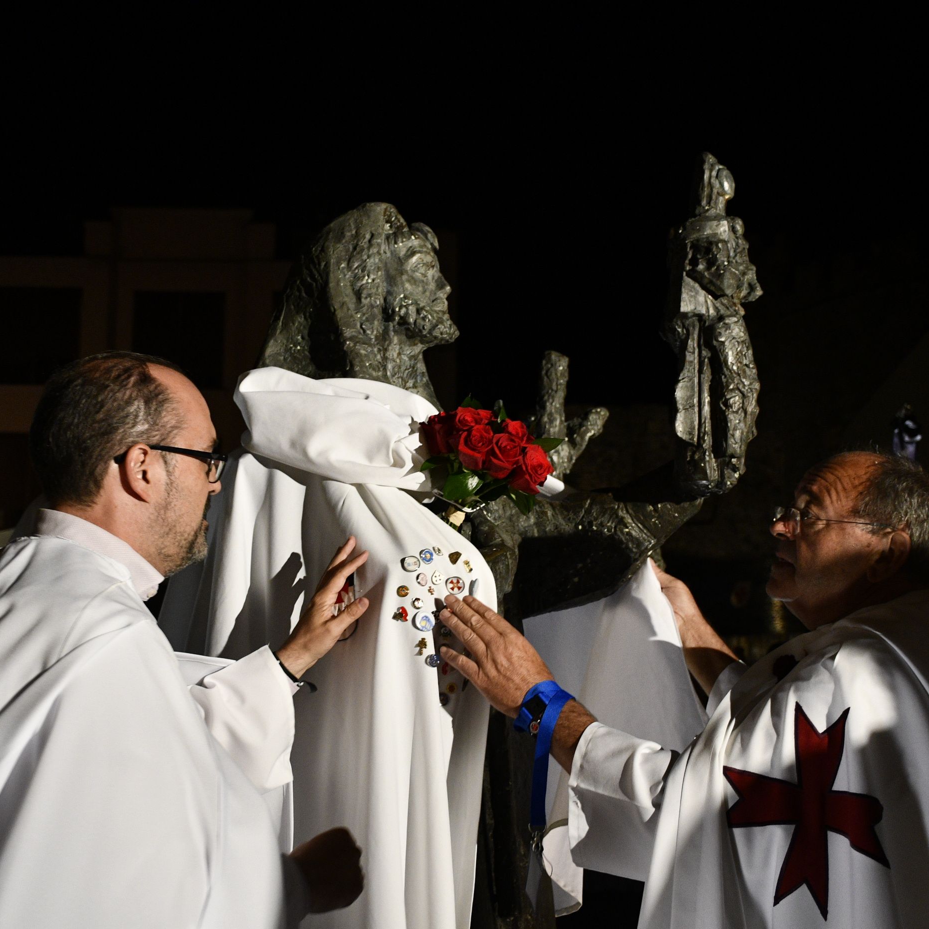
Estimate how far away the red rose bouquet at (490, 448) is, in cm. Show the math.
Edges: (422, 437), (562, 437)
True span ≈ 33.6 cm
Span in pixels = 562 - 422 = 140 px
Focal length ≈ 1190 px
Depth = focal length × true span / span in pixels = 1190 × 33.6 / 140 = 285.6 cm
